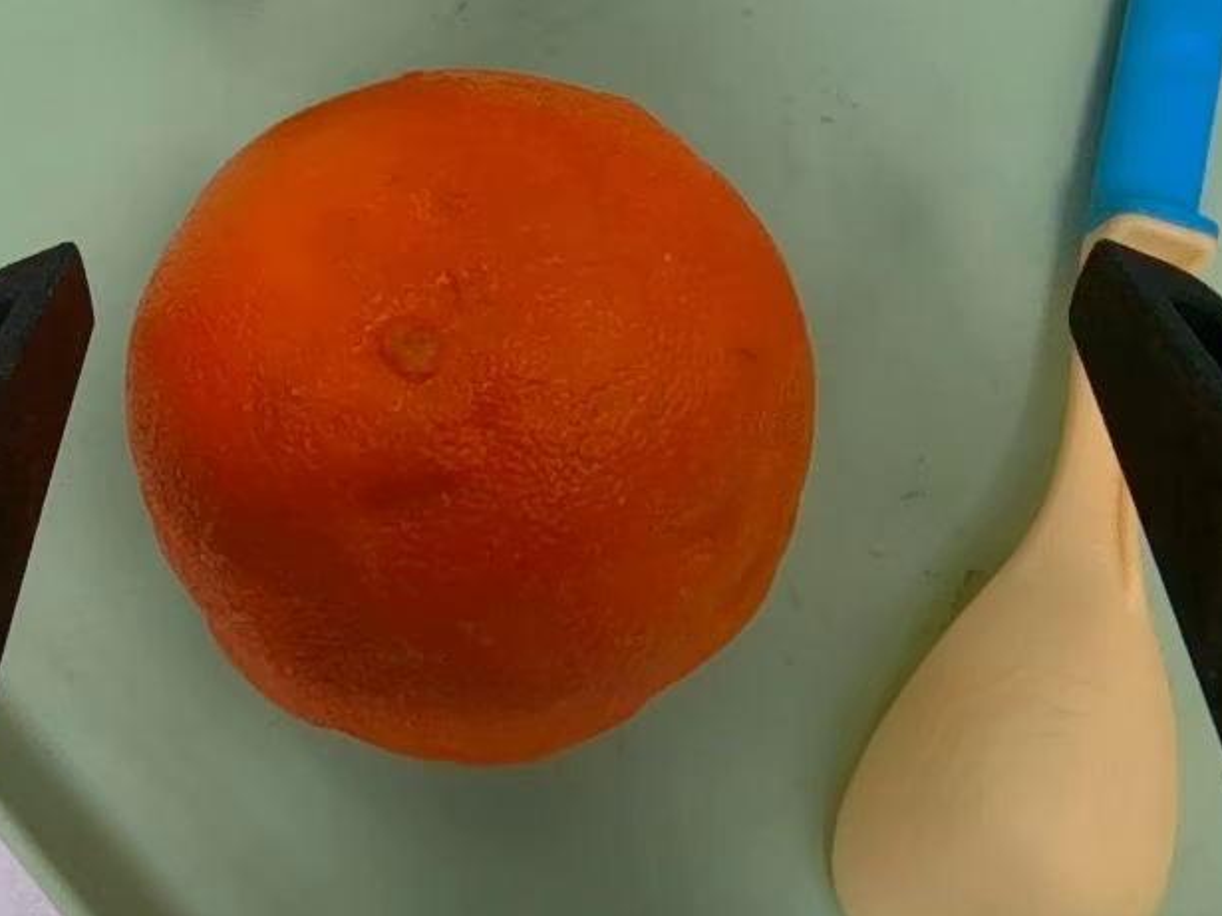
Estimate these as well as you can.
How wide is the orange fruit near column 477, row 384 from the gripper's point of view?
Approx. 6.5 centimeters.
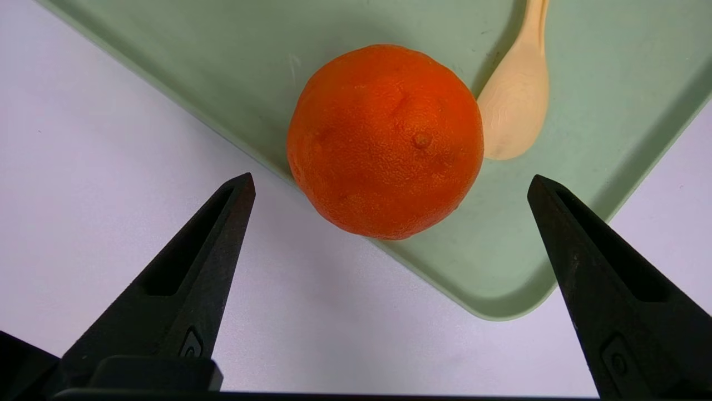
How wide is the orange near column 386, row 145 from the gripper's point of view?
Approx. 6.7 centimeters.
